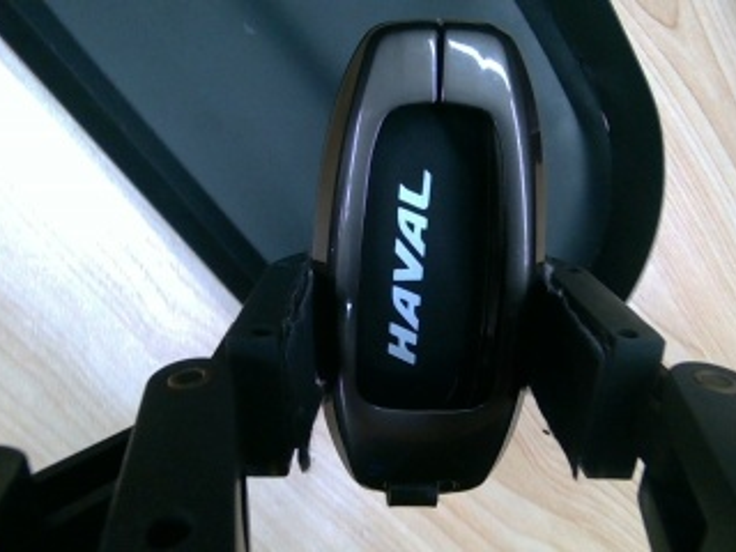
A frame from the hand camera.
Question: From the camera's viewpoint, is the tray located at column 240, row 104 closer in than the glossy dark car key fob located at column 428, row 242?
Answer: Nope.

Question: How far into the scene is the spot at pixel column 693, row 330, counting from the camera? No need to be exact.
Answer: 23 centimeters.

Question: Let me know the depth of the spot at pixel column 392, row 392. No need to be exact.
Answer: 8 centimeters.

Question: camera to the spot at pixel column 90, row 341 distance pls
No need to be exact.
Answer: 19 centimeters.

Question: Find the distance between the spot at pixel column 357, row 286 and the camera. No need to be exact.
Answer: 8 centimeters.

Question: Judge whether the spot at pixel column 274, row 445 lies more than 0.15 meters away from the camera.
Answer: Nope.

